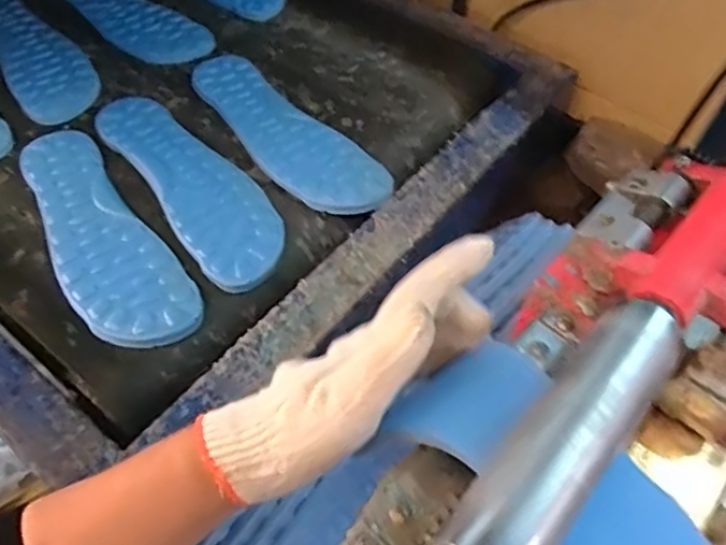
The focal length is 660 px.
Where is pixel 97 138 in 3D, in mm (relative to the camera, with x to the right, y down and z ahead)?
(-236, -120, 572)

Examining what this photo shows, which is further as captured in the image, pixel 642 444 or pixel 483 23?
pixel 483 23

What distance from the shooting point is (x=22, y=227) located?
521 millimetres

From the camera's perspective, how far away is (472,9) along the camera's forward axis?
0.736 meters

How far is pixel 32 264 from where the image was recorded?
0.501m

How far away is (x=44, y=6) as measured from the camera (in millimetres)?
714

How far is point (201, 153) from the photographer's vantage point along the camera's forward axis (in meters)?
0.571

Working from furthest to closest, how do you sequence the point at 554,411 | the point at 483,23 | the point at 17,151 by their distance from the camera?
the point at 483,23 > the point at 17,151 > the point at 554,411

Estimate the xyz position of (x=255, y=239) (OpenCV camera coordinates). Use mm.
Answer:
(-85, -27, 517)

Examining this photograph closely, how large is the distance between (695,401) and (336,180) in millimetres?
325

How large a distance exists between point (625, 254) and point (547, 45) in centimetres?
39.6

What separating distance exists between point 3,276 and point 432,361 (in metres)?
0.334

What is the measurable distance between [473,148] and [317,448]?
36.9 centimetres

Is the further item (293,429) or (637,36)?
(637,36)

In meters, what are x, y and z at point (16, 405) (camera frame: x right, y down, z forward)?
(-0.225, 0.085, 0.430)

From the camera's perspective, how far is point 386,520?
30.2 cm

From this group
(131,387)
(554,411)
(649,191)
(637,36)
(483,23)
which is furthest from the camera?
(483,23)

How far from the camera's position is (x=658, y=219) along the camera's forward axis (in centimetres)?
39.6

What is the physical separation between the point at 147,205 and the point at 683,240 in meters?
0.402

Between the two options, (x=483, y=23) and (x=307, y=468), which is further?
(x=483, y=23)

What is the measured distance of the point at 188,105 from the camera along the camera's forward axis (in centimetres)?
61.8

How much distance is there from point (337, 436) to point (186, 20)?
1.811ft

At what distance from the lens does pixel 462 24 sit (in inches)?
28.45
